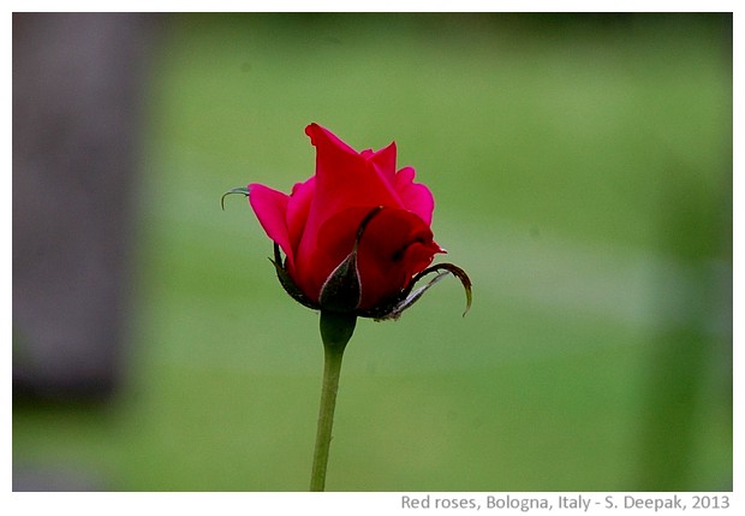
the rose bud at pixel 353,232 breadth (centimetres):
4.3
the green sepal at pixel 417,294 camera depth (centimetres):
33.6
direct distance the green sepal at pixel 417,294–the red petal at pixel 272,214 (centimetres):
4.2
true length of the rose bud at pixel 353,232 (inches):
2.5
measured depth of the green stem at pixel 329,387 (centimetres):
32.9
